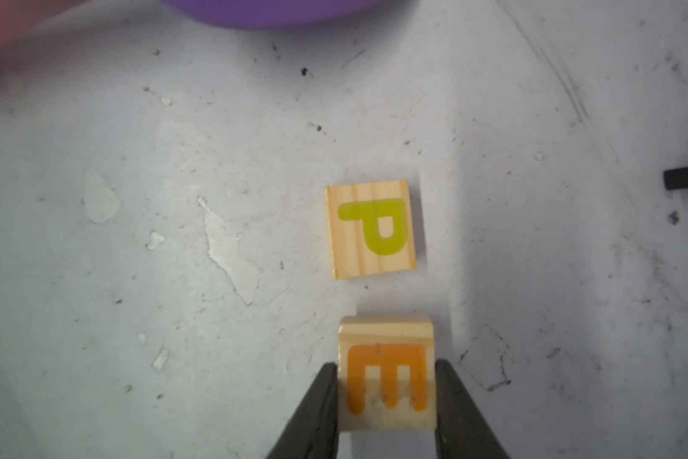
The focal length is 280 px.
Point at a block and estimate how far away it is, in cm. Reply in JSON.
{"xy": [385, 373], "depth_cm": 8.8}
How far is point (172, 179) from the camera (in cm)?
10.2
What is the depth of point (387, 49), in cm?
11.5
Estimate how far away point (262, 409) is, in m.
0.104
